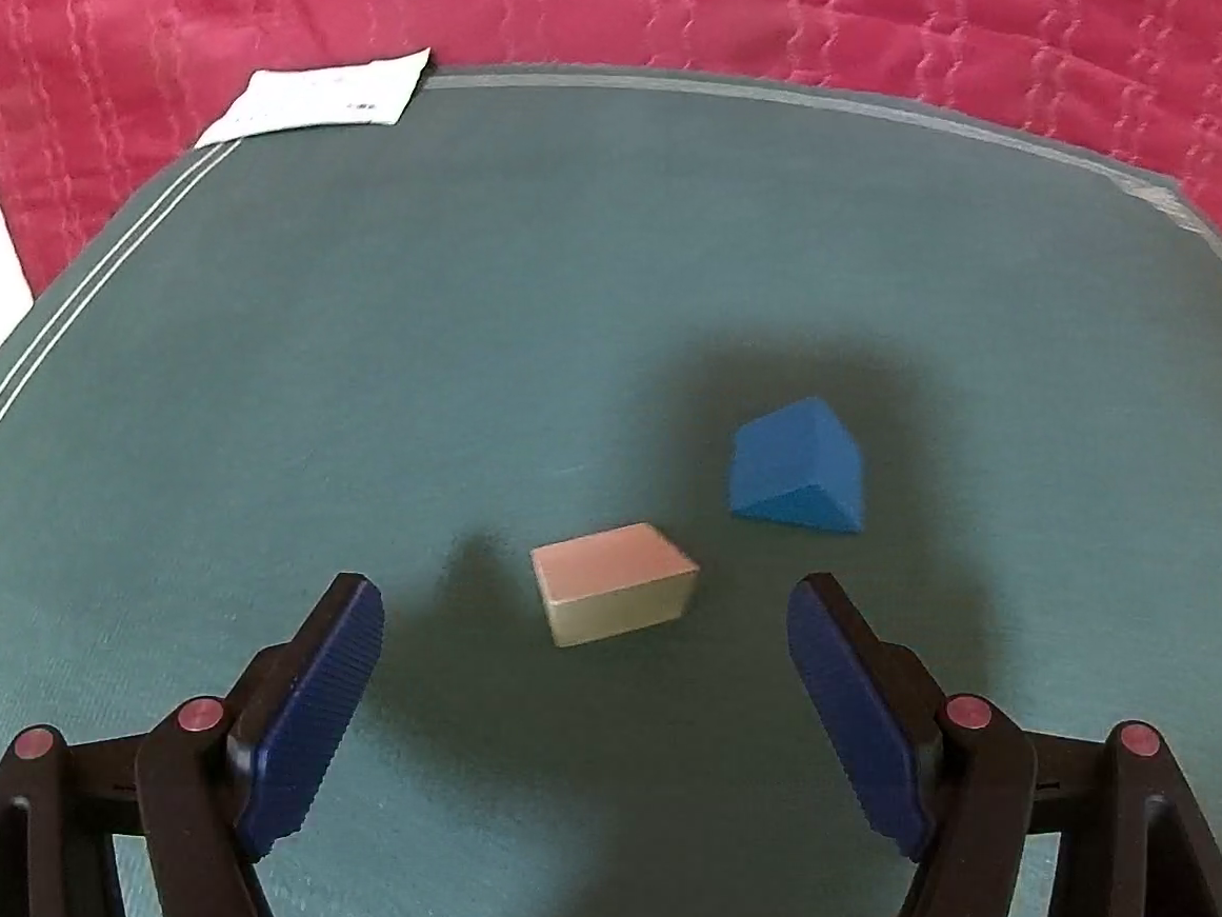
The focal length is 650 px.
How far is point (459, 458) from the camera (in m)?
0.181
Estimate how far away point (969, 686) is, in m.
0.130
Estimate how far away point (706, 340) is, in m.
0.214
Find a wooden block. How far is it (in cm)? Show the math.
Position in the image: (617, 580)
Edge pixels: (543, 599), (693, 562)
Span in pixels = √((693 − 543)² + (599 − 562)²) = 154 px
True span ≈ 3.3 cm
Distance from the camera = focal length × true span / span in pixels = 650 × 3.3 / 154 = 13.9 cm
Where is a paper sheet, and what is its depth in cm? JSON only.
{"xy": [278, 101], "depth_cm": 37.4}
